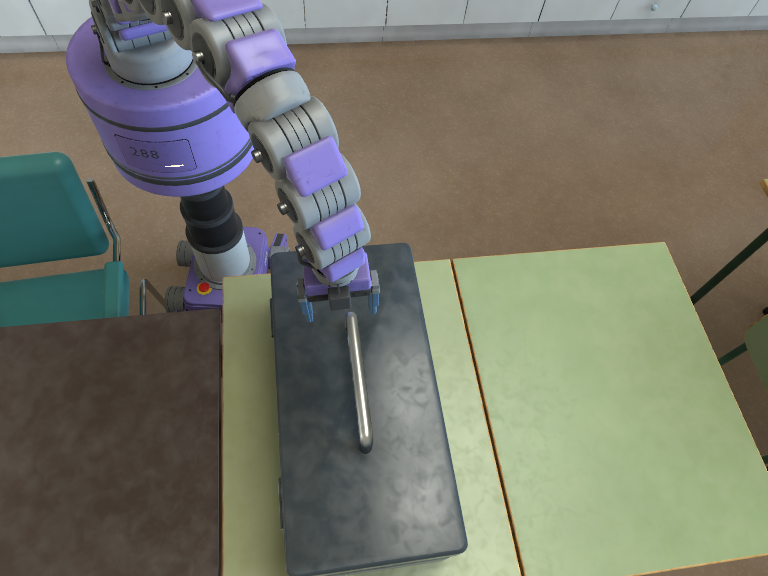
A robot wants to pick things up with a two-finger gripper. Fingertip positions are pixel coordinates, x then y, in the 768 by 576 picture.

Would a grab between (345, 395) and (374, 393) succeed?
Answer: Yes

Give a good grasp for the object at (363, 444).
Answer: [[346, 381], [370, 378]]

